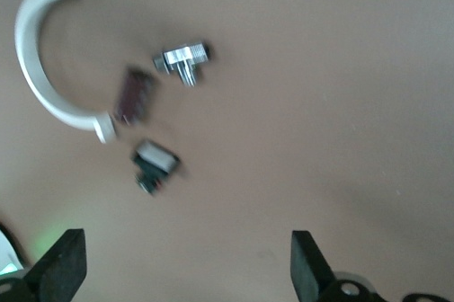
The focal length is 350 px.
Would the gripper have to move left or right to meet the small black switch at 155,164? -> left
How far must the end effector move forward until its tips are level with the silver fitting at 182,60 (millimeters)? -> 201 millimeters
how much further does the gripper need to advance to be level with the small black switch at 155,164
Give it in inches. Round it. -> 9 inches
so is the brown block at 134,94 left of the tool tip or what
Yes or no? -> yes
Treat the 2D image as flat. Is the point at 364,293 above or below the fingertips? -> below
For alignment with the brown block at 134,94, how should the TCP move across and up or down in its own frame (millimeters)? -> left by 74 millimeters and up by 68 millimeters
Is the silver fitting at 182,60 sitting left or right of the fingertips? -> left
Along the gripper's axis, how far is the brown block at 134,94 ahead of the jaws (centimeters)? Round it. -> 23 centimeters
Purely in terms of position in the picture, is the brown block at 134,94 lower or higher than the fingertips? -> higher
